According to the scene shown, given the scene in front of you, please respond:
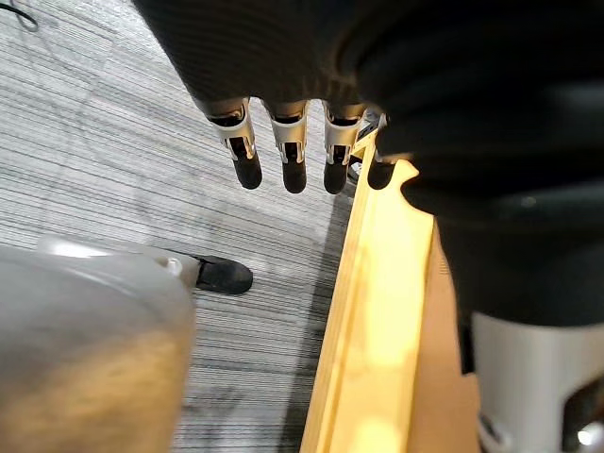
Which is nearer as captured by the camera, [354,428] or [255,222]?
[354,428]

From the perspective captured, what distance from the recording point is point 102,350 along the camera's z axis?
0.094 meters

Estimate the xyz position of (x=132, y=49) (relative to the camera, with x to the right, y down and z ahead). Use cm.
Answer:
(-32.2, -33.3, 51.4)

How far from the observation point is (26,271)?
0.099 meters

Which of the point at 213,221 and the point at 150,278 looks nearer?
the point at 150,278

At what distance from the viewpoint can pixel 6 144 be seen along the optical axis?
0.429 meters

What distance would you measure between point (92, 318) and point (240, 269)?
455 mm

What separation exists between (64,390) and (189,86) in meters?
0.095

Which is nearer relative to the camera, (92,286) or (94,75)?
(92,286)

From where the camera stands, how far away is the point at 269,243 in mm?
581

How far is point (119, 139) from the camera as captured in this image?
0.493m

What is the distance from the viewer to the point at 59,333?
0.279 ft

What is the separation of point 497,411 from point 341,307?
379mm

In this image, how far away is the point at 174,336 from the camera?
13.4cm

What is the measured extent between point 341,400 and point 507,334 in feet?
1.316

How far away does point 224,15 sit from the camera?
5.8 cm

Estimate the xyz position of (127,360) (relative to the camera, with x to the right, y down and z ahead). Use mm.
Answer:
(-65, 45, 101)

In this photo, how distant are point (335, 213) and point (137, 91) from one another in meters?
0.446

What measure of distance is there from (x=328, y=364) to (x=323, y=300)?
0.205 meters

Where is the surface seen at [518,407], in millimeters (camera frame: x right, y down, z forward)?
(44, 37, 60)

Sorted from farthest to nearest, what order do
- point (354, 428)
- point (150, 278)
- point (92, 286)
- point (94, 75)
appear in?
1. point (94, 75)
2. point (354, 428)
3. point (150, 278)
4. point (92, 286)

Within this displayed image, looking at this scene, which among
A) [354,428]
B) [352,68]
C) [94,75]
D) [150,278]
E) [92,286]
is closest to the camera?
[352,68]

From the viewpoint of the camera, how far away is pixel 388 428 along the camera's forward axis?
1.384 feet
